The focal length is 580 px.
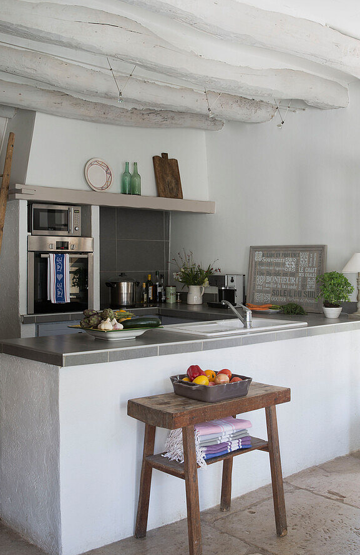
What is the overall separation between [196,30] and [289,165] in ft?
6.06

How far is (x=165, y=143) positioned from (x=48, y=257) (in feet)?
5.71

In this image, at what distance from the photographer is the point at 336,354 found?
4046 mm

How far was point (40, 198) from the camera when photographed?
4.59m

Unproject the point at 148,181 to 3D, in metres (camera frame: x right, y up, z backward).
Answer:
(-0.30, 0.91, -5.45)

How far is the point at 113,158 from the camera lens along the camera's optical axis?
5.21 metres

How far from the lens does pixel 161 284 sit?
19.7 ft

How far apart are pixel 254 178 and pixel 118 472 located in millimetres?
3352

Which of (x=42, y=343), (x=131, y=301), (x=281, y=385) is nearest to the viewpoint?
(x=42, y=343)

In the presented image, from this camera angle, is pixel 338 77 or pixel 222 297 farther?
pixel 222 297

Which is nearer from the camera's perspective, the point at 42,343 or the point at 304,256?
the point at 42,343

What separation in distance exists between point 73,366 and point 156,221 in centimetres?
367

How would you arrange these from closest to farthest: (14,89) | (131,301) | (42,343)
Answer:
(42,343) < (14,89) < (131,301)

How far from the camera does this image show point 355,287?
4617 millimetres

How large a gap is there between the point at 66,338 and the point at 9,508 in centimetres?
91

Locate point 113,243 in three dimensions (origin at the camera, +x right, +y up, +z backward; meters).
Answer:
(-0.66, 0.34, -5.78)

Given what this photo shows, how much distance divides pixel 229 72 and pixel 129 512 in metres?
2.90

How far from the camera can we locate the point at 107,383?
2782mm

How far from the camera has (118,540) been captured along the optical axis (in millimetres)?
2805

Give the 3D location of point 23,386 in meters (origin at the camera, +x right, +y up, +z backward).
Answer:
(-0.78, -0.54, -2.85)

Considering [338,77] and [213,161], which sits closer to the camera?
[338,77]

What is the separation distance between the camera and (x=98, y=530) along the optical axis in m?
2.73

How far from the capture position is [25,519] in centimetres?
284
